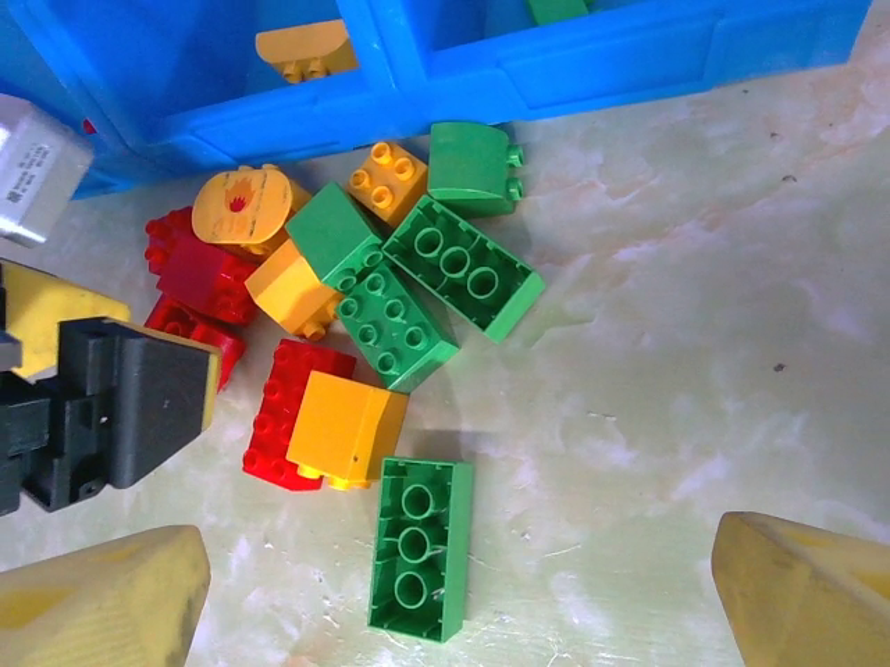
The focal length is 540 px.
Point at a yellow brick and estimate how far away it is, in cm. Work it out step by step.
Pixel: (387, 184)
Endpoints: (368, 208), (410, 154)
Apparent size = sqrt((410 - 368)**2 + (208 - 154)**2) = 68 px
Real size ~ 3.1 cm
Depth = focal length * real size / apparent size = 540 * 3.1 / 68 = 24.6 cm
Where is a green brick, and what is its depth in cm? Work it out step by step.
Pixel: (422, 549)
Endpoints: (414, 637), (430, 462)
Apparent size = sqrt((430 - 414)**2 + (637 - 462)**2) = 176 px
Real size ~ 6.3 cm
Depth = focal length * real size / apparent size = 540 * 6.3 / 176 = 19.3 cm
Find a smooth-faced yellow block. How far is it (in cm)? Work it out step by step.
Pixel: (348, 430)
Endpoints: (332, 485), (360, 382)
Apparent size = sqrt((360 - 332)**2 + (485 - 382)**2) = 107 px
Real size ~ 4.3 cm
Depth = focal length * real size / apparent size = 540 * 4.3 / 107 = 21.7 cm
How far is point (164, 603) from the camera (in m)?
0.08
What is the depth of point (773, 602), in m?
0.08
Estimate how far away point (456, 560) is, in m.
0.20
